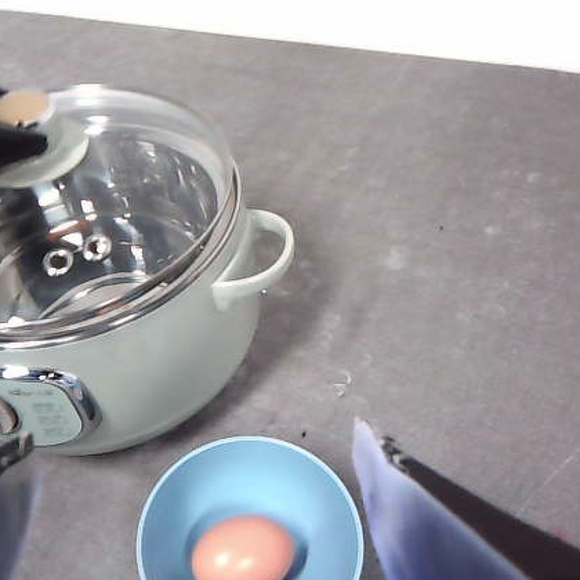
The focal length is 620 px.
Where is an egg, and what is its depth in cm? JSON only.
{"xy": [242, 557], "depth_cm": 34.1}
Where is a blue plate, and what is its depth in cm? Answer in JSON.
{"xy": [322, 530], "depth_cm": 36.2}
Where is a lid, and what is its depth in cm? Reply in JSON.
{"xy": [120, 180], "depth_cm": 46.8}
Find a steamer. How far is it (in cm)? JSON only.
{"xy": [163, 358], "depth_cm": 36.4}
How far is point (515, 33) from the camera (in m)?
0.661
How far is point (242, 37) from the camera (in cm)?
81.9
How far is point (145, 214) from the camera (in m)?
0.479
